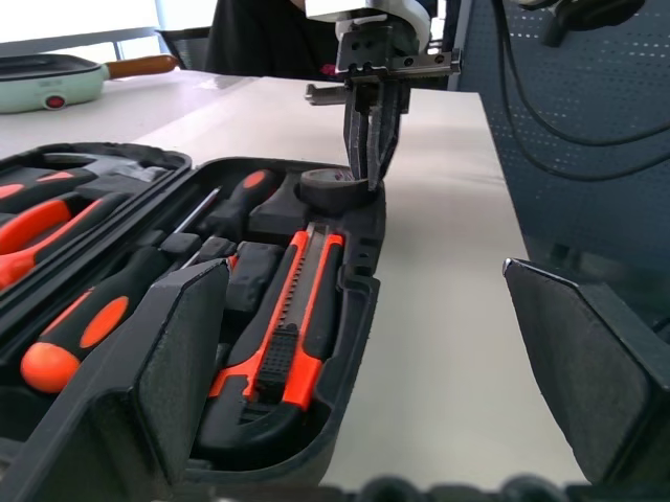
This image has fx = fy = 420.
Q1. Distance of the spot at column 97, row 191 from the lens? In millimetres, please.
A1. 267 mm

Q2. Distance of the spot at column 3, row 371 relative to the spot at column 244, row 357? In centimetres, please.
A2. 8.7 cm

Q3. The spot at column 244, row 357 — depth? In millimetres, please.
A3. 162 mm

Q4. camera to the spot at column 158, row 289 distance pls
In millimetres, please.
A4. 77 mm

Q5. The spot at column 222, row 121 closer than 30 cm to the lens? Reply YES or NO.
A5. NO

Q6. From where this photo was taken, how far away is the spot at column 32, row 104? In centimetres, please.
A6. 52.6 cm

